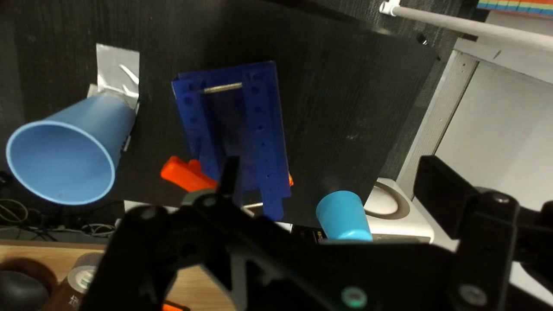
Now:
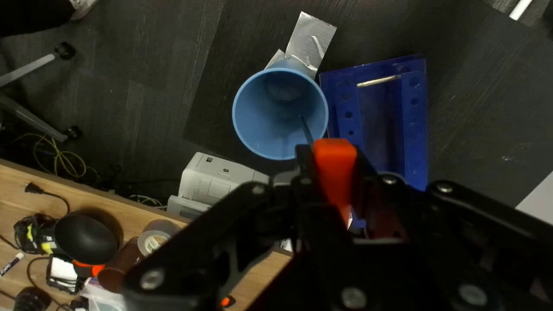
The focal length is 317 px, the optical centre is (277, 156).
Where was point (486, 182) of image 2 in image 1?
[341, 162]
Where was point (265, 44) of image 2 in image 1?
[76, 82]
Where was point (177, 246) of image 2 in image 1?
on the gripper
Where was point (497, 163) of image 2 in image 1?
[344, 143]
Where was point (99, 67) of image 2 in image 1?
out of view
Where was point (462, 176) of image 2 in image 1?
[318, 162]
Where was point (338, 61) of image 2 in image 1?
[156, 83]
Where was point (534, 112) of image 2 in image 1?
[357, 90]
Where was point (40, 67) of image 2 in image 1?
out of view
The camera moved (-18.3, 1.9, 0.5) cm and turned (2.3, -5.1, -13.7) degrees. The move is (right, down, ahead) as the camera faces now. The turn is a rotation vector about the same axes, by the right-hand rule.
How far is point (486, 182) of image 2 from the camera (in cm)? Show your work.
Same point in image 1: (341, 162)
Lens distortion: small
Without the rotation = (341, 162) rotated by (-2.3, 5.1, 13.7) degrees = (366, 194)
Shift in x = 366 − 486 = -120 px
Pixels from centre = 366 − 277 = 89 px
Depth = (focal length × move right − pixels from centre × move ahead) / shift = (317 × (-18.3) − 89 × 0.5) / (-120) = (-5801.1 − 44.5) / (-120) = -5845.6 / (-120) = 48.7 cm
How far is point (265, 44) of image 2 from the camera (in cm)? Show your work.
Same point in image 1: (76, 82)
Lens distortion: small
Without the rotation = (76, 82) rotated by (-2.3, 5.1, 13.7) degrees = (135, 59)
Shift in x = 135 − 265 = -130 px
Pixels from centre = 135 − 277 = -142 px
Depth = (focal length × move right − pixels from centre × move ahead) / shift = (317 × (-18.3) − (-142) × 0.5) / (-130) = (-5801.1 − (-71)) / (-130) = -5730.1 / (-130) = 44.1 cm
